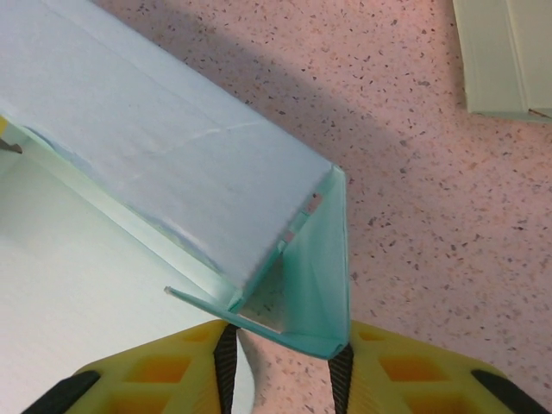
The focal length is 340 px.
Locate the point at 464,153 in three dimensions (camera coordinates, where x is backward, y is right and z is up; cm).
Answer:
(-20.0, 11.2, 3.4)

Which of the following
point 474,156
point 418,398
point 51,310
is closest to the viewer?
point 418,398

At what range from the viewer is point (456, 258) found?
18.5 centimetres

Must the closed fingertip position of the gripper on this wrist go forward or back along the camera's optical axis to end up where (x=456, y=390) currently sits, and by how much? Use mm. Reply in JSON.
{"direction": "back", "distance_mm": 37}

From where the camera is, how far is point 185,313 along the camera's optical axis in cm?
16.8

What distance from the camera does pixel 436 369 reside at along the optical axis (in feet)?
0.207

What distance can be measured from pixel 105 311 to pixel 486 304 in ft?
0.650

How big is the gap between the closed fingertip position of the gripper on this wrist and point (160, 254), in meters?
0.102

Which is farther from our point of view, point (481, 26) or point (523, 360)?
point (481, 26)

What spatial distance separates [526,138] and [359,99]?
0.106 m

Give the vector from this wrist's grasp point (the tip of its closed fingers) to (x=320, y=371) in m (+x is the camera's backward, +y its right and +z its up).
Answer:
(-0.074, 0.020, -0.045)

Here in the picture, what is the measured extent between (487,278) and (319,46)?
168mm

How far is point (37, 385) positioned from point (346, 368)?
16.0 cm

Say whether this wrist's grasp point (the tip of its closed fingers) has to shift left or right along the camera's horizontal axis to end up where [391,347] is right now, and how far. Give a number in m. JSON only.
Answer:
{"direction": "right", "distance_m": 0.023}

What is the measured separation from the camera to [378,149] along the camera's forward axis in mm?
196

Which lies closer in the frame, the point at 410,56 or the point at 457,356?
the point at 457,356

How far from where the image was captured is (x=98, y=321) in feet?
0.540

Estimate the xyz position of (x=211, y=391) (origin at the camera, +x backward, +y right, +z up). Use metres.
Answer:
(-0.065, -0.013, -0.035)

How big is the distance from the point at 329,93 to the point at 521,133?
12.1cm

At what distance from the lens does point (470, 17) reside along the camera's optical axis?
20.5 cm

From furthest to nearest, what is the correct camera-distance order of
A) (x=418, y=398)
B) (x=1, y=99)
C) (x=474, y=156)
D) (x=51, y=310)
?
(x=474, y=156), (x=51, y=310), (x=1, y=99), (x=418, y=398)

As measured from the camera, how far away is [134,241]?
0.573 ft

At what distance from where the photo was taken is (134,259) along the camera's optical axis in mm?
173

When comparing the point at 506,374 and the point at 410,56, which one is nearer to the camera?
the point at 506,374

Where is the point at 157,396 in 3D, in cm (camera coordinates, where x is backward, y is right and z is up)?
(-5.7, -2.0, -3.1)

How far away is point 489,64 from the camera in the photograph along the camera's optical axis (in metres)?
0.200

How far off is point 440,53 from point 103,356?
261 millimetres
